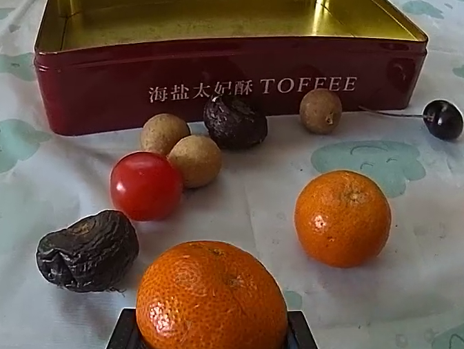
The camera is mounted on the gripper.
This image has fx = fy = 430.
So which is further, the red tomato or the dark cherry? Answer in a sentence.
Of the red tomato and the dark cherry, the camera is farther from the dark cherry.

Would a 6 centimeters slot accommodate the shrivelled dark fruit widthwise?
Yep.

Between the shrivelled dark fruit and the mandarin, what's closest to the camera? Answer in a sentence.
From the camera's viewpoint, the closer of the shrivelled dark fruit and the mandarin is the mandarin.

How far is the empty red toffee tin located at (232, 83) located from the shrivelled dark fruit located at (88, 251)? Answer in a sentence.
The distance from the empty red toffee tin to the shrivelled dark fruit is 12.5 centimeters.

